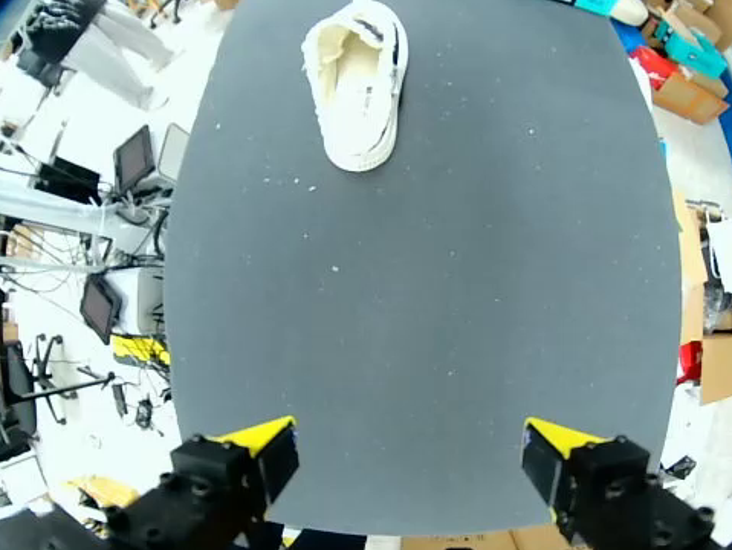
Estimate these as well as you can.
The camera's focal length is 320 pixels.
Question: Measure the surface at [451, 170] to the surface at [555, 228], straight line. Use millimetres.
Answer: about 132 millimetres

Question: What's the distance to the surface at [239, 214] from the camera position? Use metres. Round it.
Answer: about 0.36 metres

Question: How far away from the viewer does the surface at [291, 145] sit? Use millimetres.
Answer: about 361 millimetres

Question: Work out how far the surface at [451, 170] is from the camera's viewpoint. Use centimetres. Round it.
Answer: about 33 centimetres

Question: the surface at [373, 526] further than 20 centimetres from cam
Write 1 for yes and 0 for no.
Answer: 1

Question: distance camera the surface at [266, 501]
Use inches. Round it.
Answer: about 3 inches

